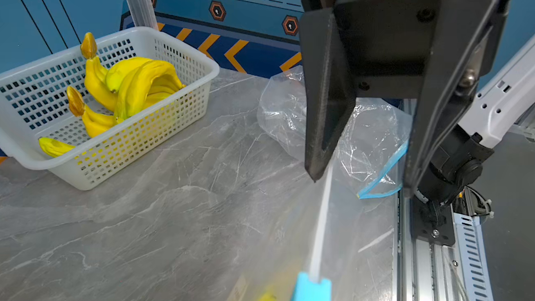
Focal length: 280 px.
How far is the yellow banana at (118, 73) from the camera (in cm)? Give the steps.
Actual size ≈ 8.6 cm
Edges: (106, 86), (138, 56)
Apparent size = √((138 − 106)² + (86 − 56)²) = 44 px
Distance = focal length × actual size ÷ apparent size = 280 × 8.6 ÷ 44 = 54.7 cm
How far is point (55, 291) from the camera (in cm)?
37.1
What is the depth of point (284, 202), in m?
0.489
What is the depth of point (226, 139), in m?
0.570
